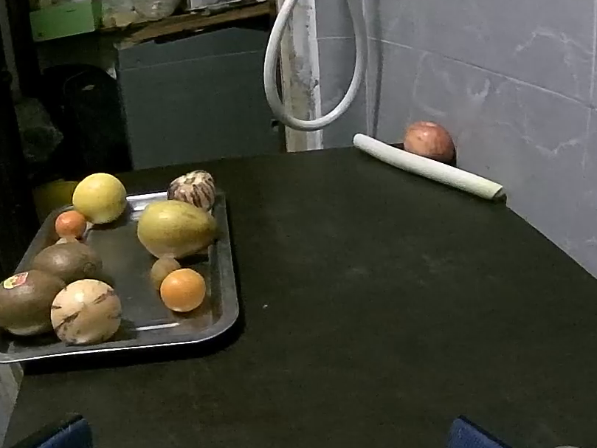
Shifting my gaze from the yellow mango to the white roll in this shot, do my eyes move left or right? right
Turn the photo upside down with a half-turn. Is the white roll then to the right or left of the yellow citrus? left
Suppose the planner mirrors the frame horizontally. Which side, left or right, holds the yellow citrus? right
